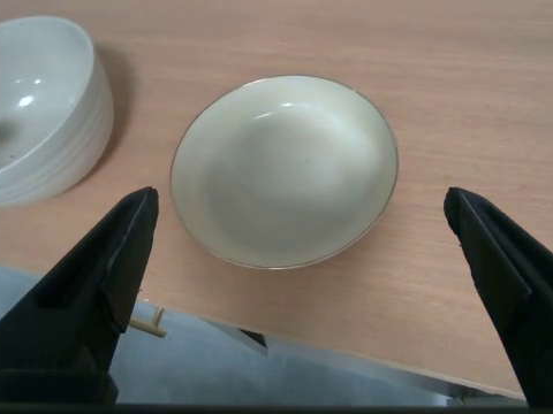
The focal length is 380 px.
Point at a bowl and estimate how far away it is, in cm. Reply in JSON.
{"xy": [283, 174], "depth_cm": 28.7}
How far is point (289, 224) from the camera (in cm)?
26.3
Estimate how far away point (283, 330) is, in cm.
23.2
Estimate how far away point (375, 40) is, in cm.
34.4
